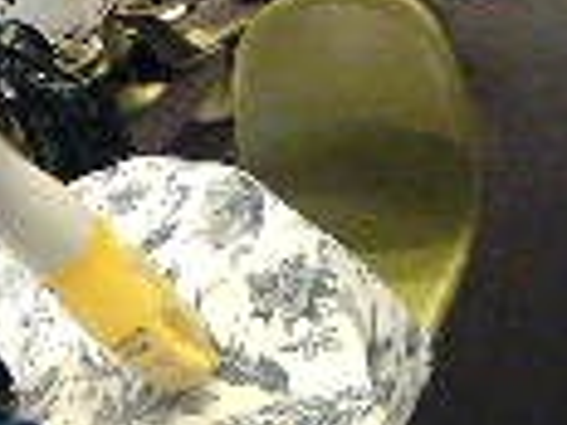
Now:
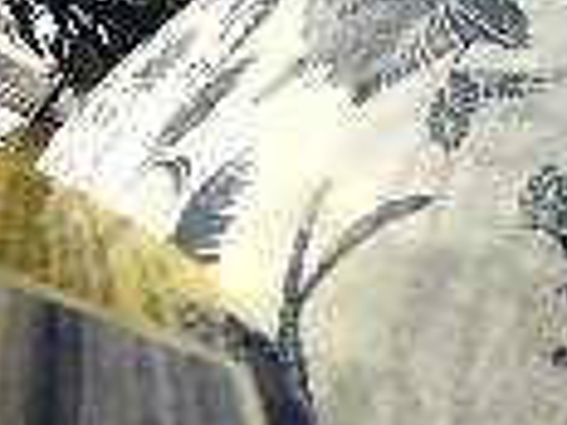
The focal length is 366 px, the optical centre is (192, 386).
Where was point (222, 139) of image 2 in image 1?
[171, 255]
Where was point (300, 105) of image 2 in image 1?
[197, 249]
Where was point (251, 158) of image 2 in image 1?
[182, 265]
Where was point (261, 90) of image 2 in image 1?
[184, 239]
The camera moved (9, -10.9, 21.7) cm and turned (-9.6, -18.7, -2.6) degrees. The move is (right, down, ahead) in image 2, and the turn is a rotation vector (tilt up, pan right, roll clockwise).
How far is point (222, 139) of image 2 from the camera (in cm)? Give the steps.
Match in image 1: (171, 255)
Lens distortion: too large to triangulate
Depth ≈ 11.1 cm
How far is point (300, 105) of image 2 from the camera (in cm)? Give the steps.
Match in image 1: (197, 249)
Lens distortion: too large to triangulate
Depth ≈ 8.7 cm
